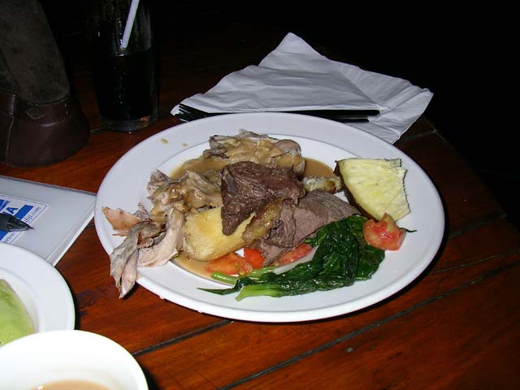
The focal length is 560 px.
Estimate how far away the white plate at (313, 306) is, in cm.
45.7
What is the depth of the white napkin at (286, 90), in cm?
65.0
